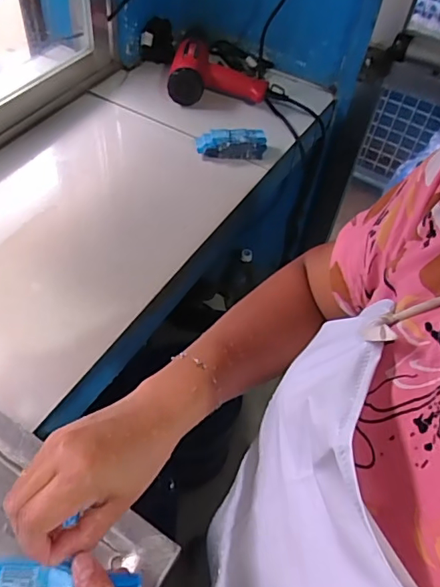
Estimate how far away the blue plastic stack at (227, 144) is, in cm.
87.6
